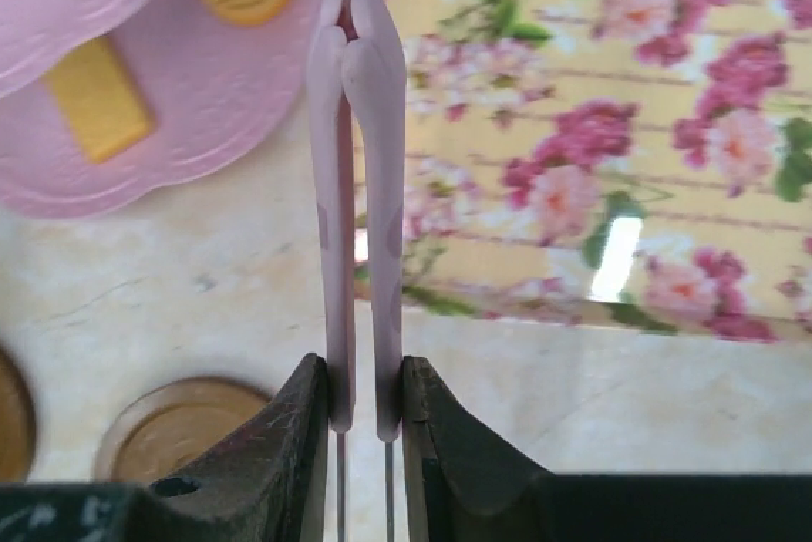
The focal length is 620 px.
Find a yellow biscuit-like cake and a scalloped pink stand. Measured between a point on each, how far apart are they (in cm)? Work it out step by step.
Yellow biscuit-like cake: at (88, 81), depth ≈ 28.2 cm
Scalloped pink stand: at (218, 71), depth ≈ 28.7 cm
Offset across the image ≈ 5.9 cm
Depth offset = 28.7 - 28.2 = 0.5 cm
Total distance = √(offset across the image² + depth offset²) = √(5.9² + 0.5²) = 5.9 cm
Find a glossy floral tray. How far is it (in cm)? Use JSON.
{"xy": [700, 100], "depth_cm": 27.2}
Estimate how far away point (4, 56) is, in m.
0.186
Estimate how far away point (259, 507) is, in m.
0.063
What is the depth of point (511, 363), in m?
0.287
